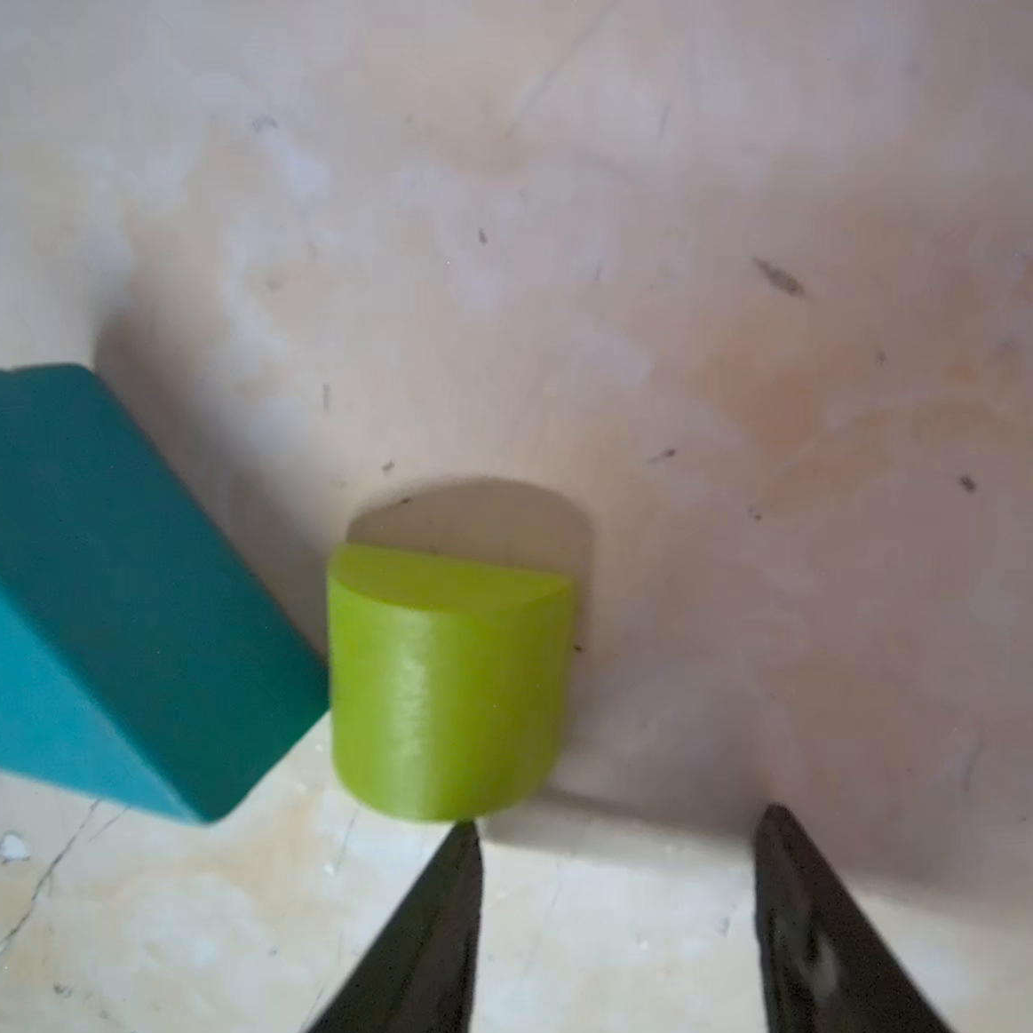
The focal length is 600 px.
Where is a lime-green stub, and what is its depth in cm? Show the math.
Pixel: (450, 681)
Edges: (330, 674), (565, 705)
Apparent size = √((565 − 330)² + (705 − 674)²) = 237 px
Actual size ≈ 3.3 cm
Depth = focal length × actual size ÷ apparent size = 600 × 3.3 ÷ 237 = 8.4 cm
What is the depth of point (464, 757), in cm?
8.1
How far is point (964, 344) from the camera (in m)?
0.076
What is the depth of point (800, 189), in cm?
7.3
